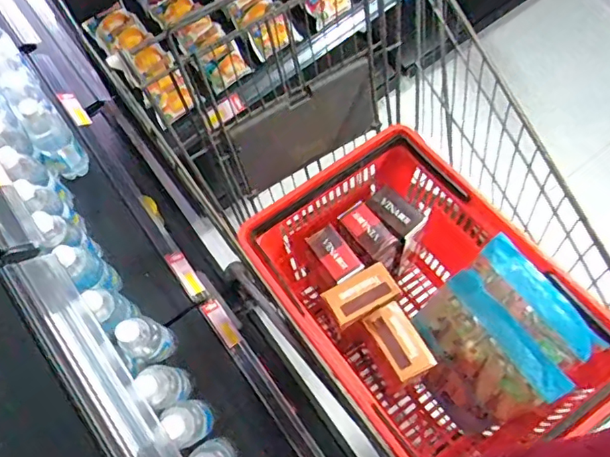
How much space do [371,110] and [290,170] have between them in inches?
7.15

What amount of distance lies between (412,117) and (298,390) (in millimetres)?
663

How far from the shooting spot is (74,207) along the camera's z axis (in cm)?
103.1

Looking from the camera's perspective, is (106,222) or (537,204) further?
(106,222)

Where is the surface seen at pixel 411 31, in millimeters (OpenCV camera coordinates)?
(174, -325, 895)

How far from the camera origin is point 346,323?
80.3cm

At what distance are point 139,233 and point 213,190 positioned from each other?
240mm

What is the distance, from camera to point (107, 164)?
1076 mm

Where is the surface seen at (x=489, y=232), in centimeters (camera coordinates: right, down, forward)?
(26.6, 0.6, 79.9)

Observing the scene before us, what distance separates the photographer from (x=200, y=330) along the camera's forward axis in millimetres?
979

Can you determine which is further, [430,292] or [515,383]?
[430,292]

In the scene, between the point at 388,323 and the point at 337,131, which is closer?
the point at 388,323

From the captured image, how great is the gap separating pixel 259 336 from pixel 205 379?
1.195 feet

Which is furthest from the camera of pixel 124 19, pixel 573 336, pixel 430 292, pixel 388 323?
pixel 124 19

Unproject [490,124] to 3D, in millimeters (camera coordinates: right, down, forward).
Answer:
(282, -159, 843)

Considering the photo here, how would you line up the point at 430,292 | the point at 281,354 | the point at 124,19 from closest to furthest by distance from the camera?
the point at 430,292, the point at 124,19, the point at 281,354

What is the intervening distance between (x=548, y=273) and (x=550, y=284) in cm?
2.5

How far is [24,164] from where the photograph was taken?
0.86 metres

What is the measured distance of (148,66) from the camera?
3.554 ft

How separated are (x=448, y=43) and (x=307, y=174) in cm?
33.0

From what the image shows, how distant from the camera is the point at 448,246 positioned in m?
0.94

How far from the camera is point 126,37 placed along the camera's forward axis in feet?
3.71

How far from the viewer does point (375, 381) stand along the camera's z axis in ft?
3.05
